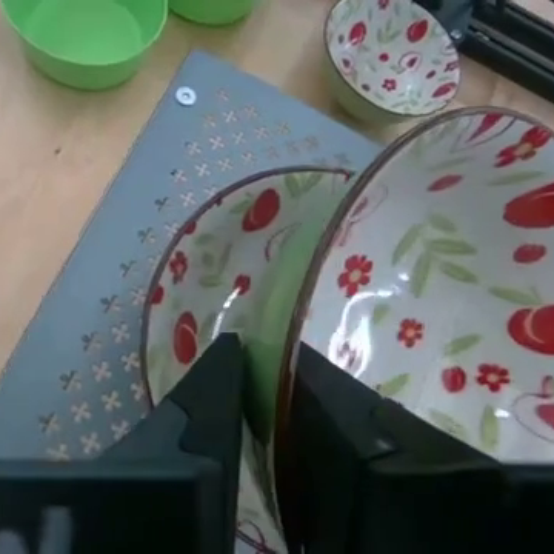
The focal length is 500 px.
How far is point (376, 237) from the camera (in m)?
0.138
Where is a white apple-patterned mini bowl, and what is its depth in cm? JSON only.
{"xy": [394, 77], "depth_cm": 46.5}
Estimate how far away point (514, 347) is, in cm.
15.1
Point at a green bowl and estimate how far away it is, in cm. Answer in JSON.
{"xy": [86, 37], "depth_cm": 42.9}
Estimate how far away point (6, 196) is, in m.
0.387
